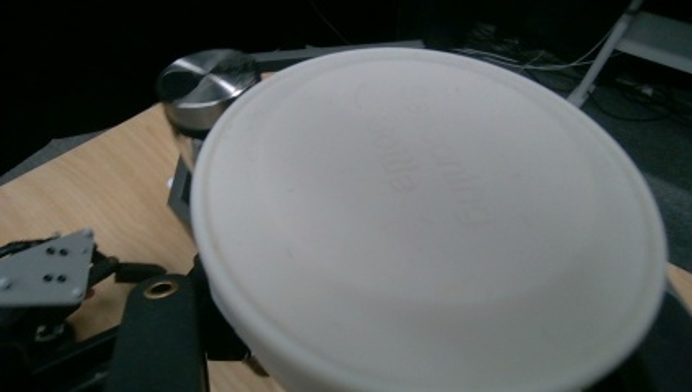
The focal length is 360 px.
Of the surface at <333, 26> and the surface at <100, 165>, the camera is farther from the surface at <333, 26>.
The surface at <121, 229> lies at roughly 38.7 cm from the camera.
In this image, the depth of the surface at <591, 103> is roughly 158.5 cm.
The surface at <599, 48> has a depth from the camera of 160.3 cm.
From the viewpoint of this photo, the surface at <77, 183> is 42.9 cm away.
